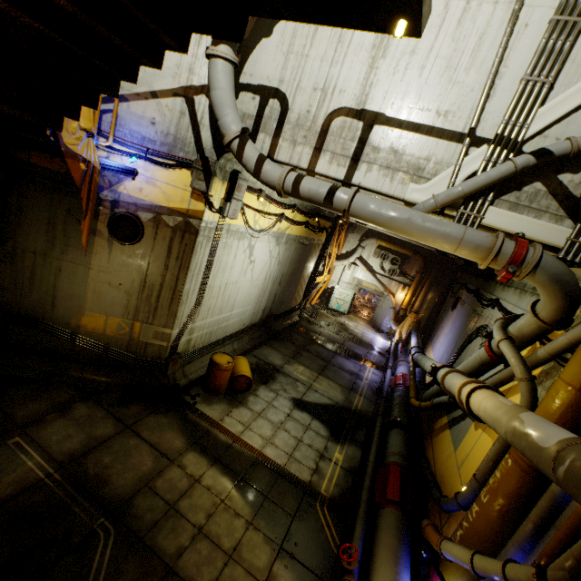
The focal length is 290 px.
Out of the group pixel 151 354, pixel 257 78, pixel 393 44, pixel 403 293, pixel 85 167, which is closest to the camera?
pixel 393 44

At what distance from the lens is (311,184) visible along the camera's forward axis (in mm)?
5703

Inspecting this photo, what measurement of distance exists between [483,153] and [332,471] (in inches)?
332

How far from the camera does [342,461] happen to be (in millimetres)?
8719

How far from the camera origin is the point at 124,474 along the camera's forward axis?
6.23 metres

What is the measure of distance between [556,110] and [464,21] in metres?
2.18

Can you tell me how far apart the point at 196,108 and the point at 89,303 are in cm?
567

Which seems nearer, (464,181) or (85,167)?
(464,181)

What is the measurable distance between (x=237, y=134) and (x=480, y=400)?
6499 millimetres

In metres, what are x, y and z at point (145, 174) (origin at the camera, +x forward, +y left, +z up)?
(7.03, 3.50, 2.80)

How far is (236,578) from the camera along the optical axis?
17.1 feet

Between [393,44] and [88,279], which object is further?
[88,279]

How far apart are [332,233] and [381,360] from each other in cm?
874

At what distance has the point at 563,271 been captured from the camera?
445 cm

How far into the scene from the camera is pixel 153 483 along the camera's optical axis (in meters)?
6.27

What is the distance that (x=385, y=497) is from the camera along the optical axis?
7.21m

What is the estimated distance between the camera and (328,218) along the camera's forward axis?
16797mm

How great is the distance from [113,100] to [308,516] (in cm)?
1042

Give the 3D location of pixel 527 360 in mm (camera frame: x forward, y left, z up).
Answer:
(5465, -4466, -1324)

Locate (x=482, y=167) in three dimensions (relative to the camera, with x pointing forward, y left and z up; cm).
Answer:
(498, -329, 211)

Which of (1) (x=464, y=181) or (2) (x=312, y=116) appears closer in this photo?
(1) (x=464, y=181)

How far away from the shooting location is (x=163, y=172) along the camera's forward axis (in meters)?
7.09

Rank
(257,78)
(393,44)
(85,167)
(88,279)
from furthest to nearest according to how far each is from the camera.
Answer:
(88,279), (257,78), (85,167), (393,44)
